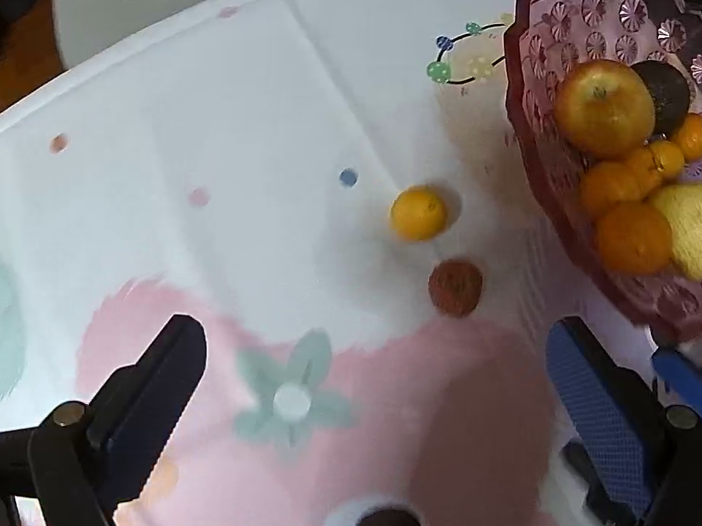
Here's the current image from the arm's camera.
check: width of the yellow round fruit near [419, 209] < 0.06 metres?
Yep

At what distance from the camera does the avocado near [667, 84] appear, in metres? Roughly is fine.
0.27 metres

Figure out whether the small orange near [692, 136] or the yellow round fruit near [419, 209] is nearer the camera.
The yellow round fruit

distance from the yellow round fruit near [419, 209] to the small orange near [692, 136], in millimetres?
228 millimetres

